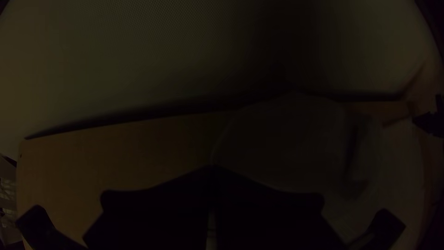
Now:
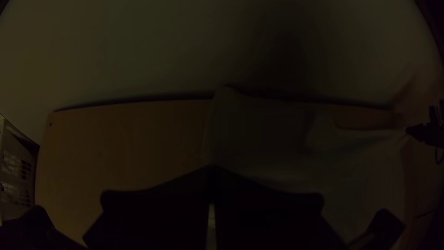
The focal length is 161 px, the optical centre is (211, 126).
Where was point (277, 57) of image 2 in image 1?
[293, 31]
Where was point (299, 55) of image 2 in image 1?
[326, 29]
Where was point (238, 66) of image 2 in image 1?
[228, 51]
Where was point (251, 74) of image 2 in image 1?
[252, 63]
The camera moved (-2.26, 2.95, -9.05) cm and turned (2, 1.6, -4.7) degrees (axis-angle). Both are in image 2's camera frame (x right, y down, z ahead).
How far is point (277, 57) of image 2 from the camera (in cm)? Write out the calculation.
In image 1: (293, 31)
Lens distortion: too large to triangulate
Depth by eye ≈ 18.9 cm
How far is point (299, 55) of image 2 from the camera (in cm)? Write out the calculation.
In image 1: (326, 29)
Lens distortion: too large to triangulate
Depth by eye ≈ 18.5 cm
